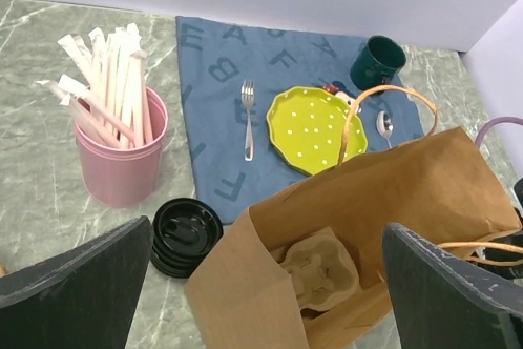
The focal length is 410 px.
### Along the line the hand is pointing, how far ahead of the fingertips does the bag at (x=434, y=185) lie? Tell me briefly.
0.214 m or so.

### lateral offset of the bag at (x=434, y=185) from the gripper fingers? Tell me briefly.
From here, 0.176 m right.

